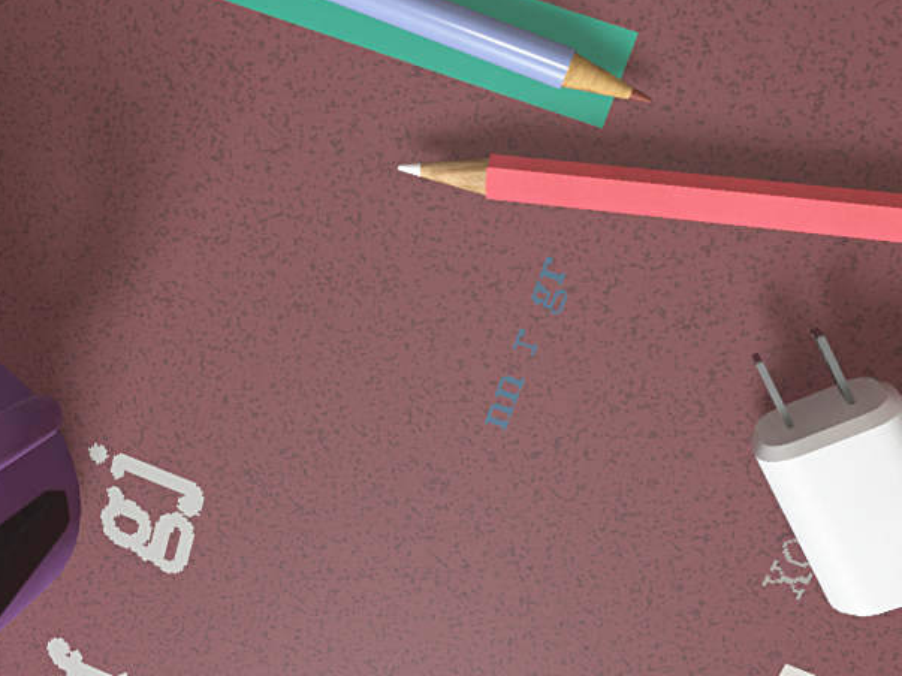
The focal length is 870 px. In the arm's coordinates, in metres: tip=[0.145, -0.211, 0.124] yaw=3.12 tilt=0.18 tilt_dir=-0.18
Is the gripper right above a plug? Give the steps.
Plug: at (839, 483)
Where the gripper would land: (564, 298)
Offset right in the picture ≈ 0.057 m
Offset up in the picture ≈ -0.028 m
Picture right, in the arm's axes = (cos(yaw), sin(yaw)) = (cos(3.12), sin(3.12)) = (-1.000, 0.022)
Picture up, in the arm's axes = (-sin(yaw), cos(yaw)) = (-0.022, -1.000)
Move = offset right × picture right + offset up × picture up = 0.057 × (-1.000, 0.022) + (-0.028) × (-0.022, -1.000) = (-0.056, 0.029) m
New position = tip + move = (0.145, -0.211) + (-0.056, 0.029) = (0.089, -0.182) m
Length of the move = √((-0.056)² + 0.029²) = 0.063 m
Lined up (within 0.02 m)? 0.063 ≥ 0.02, so no
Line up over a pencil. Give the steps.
Pencil: at (675, 195)
Where the gripper would land: (564, 298)
Offset right in the picture ≈ 0.021 m
Offset up in the picture ≈ 0.026 m
Picture right, in the arm's axes = (cos(yaw), sin(yaw)) = (cos(3.12), sin(3.12)) = (-1.000, 0.022)
Picture up, in the arm's axes = (-sin(yaw), cos(yaw)) = (-0.022, -1.000)
Move = offset right × picture right + offset up × picture up = 0.021 × (-1.000, 0.022) + 0.026 × (-0.022, -1.000) = (-0.022, -0.026) m
New position = tip + move = (0.145, -0.211) + (-0.022, -0.026) = (0.123, -0.237) m
Length of the move = √((-0.022)² + (-0.026)²) = 0.034 m
Lined up before the move (within 0.02 m)? 0.034 ≥ 0.02, so no
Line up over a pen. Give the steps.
Pen: at (443, 23)
Where the gripper would land: (564, 298)
Offset right in the picture ≈ -0.028 m
Offset up in the picture ≈ 0.059 m
Picture right, in the arm's axes = (cos(yaw), sin(yaw)) = (cos(3.12), sin(3.12)) = (-1.000, 0.022)
Picture up, in the arm's axes = (-sin(yaw), cos(yaw)) = (-0.022, -1.000)
Move = offset right × picture right + offset up × picture up = -0.028 × (-1.000, 0.022) + 0.059 × (-0.022, -1.000) = (0.027, -0.060) m
New position = tip + move = (0.145, -0.211) + (0.027, -0.060) = (0.172, -0.271) m
Length of the move = √(0.027² + (-0.060)²) = 0.066 m
Lined up before the move (within 0.02 m)? 0.066 ≥ 0.02, so no
